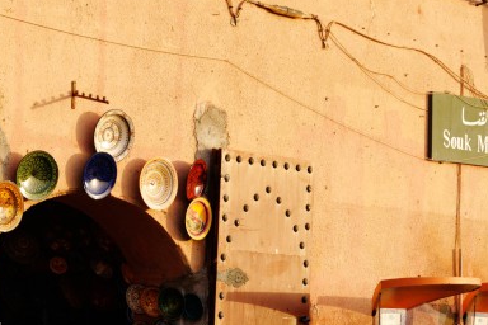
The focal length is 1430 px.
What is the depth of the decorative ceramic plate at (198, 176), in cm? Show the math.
Edge pixels: (200, 158), (192, 199)
True size: about 31.9 cm
Apparent size = sqrt((200 - 192)^2 + (199 - 158)^2) = 42 px
Distance = focal length * true size / apparent size = 1430 * 31.9 / 42 = 1086.1 cm
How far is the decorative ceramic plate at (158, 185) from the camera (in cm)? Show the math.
Edge pixels: (158, 158), (158, 212)
True size: about 39.4 cm
Apparent size = 212 - 158 = 54 px
Distance = focal length * true size / apparent size = 1430 * 39.4 / 54 = 1043.4 cm
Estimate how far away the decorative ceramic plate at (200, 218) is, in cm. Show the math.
Edge pixels: (198, 196), (198, 241)
True size: about 33.4 cm
Apparent size = 241 - 196 = 45 px
Distance = focal length * true size / apparent size = 1430 * 33.4 / 45 = 1061.4 cm
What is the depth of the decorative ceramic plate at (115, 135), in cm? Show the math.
Edge pixels: (114, 109), (114, 160)
True size: about 36.3 cm
Apparent size = 160 - 109 = 51 px
Distance = focal length * true size / apparent size = 1430 * 36.3 / 51 = 1017.8 cm
